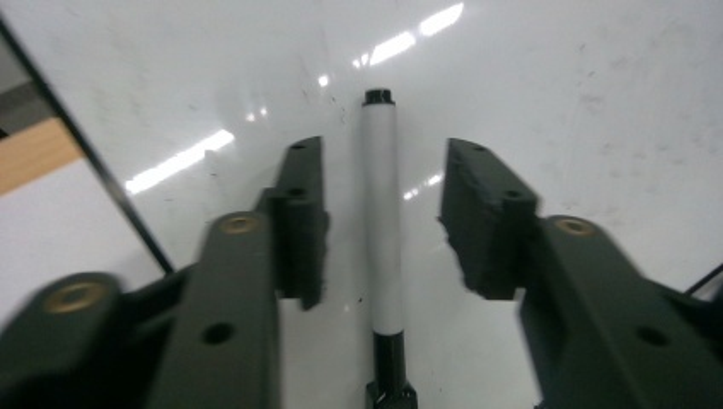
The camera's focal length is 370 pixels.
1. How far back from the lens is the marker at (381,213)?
~0.115 metres
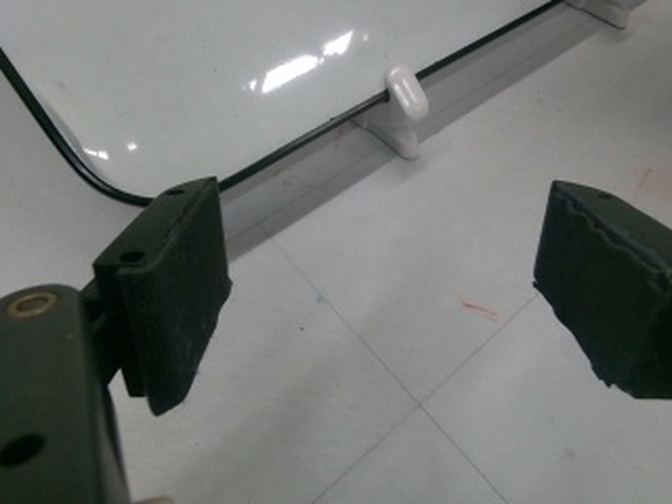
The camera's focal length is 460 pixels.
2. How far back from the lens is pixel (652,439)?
~0.138 metres
